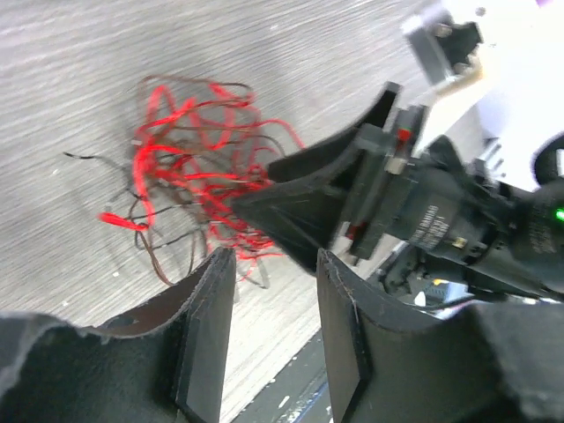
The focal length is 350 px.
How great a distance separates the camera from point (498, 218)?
0.19 m

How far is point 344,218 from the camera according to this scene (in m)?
0.19

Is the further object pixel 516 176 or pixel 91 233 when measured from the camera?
pixel 516 176

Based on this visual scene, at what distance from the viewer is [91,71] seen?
0.740 ft

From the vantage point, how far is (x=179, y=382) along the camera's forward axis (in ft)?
0.21

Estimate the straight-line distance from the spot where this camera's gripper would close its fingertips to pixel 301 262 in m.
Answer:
0.08

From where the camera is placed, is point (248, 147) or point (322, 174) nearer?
point (322, 174)

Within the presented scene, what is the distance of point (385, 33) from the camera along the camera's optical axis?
0.42 metres

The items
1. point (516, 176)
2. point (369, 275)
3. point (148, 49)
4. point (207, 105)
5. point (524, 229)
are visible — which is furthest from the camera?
point (516, 176)

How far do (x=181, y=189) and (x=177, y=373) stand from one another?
217 millimetres

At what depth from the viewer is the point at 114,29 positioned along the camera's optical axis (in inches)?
9.15

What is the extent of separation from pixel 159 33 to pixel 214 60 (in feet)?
0.15

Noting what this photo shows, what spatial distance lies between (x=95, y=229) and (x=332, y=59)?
0.925ft

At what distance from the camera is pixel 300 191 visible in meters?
0.20

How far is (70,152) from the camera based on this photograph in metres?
0.22

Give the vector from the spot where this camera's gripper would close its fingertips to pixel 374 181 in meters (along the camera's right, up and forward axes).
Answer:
(0.048, 0.034, 0.022)

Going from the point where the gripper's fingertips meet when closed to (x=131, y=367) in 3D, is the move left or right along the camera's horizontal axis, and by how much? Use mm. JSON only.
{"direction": "left", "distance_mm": 19}

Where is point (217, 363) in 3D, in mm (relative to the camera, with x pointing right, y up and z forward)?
(-20, -45, 103)

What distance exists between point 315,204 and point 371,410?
142 millimetres

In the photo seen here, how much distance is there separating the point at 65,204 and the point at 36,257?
0.04 metres

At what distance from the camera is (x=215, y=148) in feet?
0.92

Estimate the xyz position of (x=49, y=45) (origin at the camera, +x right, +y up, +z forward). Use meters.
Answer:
(-0.144, 0.104, 0.211)

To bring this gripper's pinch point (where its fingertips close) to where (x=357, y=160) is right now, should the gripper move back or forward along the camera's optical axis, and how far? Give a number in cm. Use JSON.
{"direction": "forward", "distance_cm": 2.4}

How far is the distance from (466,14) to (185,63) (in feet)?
0.65

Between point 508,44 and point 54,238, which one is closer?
point 508,44

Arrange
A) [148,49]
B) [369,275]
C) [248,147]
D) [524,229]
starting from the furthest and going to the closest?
1. [369,275]
2. [248,147]
3. [148,49]
4. [524,229]

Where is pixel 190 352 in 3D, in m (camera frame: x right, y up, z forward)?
(-0.020, -0.030, 0.073)
